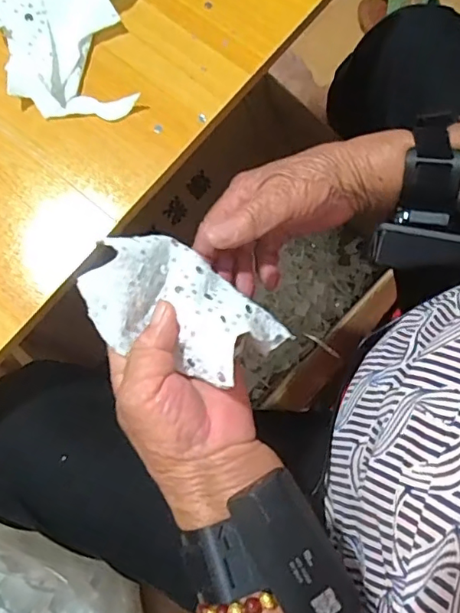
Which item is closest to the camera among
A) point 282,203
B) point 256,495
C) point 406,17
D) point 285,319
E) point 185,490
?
point 256,495

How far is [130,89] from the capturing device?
0.357 m

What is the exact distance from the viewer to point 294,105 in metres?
0.658

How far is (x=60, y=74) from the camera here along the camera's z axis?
1.151 ft

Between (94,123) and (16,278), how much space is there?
116mm

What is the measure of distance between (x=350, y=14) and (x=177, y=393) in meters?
0.835

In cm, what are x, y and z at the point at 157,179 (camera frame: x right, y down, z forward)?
(-4.9, -8.5, 35.0)

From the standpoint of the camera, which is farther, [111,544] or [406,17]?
[406,17]

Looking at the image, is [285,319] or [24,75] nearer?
[24,75]

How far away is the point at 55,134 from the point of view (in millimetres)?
352

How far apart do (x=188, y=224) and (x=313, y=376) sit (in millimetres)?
261

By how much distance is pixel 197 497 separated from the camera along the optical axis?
276 millimetres

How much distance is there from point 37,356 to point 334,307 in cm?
45.3

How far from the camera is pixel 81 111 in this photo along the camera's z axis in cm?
35.4

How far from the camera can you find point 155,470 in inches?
11.30

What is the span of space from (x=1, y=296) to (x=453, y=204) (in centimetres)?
30.0

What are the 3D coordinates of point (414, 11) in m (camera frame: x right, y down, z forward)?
(0.161, -0.258, 0.453)

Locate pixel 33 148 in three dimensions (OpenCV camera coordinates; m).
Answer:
(-0.132, -0.106, 0.351)

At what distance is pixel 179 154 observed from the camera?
352mm

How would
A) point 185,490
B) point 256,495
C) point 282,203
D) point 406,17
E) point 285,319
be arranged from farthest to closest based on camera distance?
point 285,319, point 406,17, point 282,203, point 185,490, point 256,495

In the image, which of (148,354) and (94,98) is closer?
(148,354)

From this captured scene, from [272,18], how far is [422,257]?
0.648 feet

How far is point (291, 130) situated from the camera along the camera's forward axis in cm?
67.8
